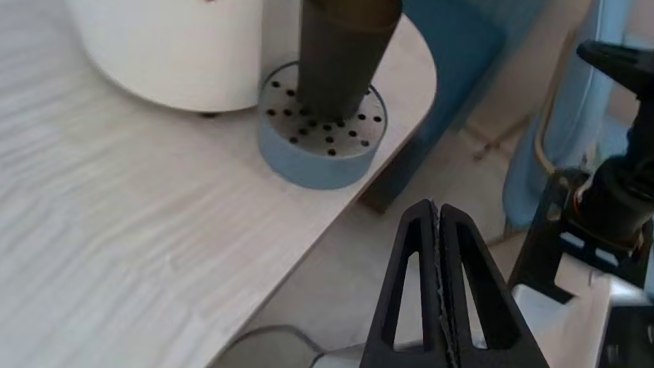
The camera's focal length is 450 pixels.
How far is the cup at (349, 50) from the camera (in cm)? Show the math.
Physical size ≈ 6.3 cm
Edges: (300, 48), (384, 53)
Size in the image = √((384 − 300)² + (53 − 48)²) = 84 px
Depth = focal length × physical size ÷ size in the image = 450 × 6.3 ÷ 84 = 33.8 cm
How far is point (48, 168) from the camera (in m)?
0.358
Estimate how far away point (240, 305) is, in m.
0.351
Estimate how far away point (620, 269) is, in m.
0.520
